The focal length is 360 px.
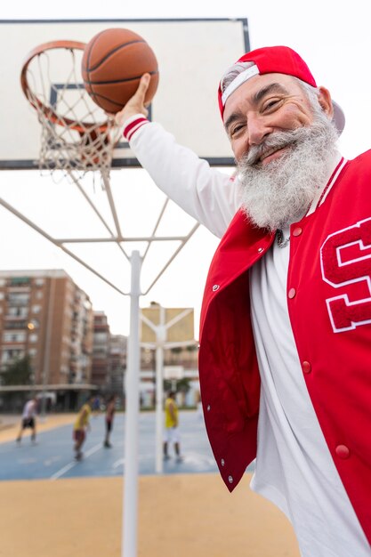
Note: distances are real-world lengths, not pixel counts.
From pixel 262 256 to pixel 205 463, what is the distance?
29.2ft

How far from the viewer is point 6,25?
10.7 feet

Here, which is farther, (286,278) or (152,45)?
(152,45)

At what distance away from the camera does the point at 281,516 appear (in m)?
4.59

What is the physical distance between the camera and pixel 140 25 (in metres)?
3.31

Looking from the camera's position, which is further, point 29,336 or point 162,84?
point 29,336

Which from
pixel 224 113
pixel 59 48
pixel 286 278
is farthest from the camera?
pixel 59 48

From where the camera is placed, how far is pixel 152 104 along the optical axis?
9.93 feet

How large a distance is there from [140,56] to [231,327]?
172cm

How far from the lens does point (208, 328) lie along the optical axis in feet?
3.35

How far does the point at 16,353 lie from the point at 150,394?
16.6 meters

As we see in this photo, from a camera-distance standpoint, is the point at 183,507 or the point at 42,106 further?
the point at 183,507

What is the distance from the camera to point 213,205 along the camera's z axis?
53.9 inches

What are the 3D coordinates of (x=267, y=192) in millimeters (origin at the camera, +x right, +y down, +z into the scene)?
(232, -244, 1025)

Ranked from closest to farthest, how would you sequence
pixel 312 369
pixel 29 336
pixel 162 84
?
pixel 312 369 < pixel 162 84 < pixel 29 336

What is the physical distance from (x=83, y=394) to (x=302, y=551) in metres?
47.7

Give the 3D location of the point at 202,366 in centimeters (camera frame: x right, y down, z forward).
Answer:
(5, 25, 102)

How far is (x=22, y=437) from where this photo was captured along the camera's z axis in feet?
50.0

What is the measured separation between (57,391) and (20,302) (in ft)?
36.7

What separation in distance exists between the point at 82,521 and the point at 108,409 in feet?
25.0

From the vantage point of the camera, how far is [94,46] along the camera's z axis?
2000 mm

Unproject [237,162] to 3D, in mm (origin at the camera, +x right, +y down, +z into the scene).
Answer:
(170, -376, 1169)

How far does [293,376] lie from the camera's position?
876 millimetres
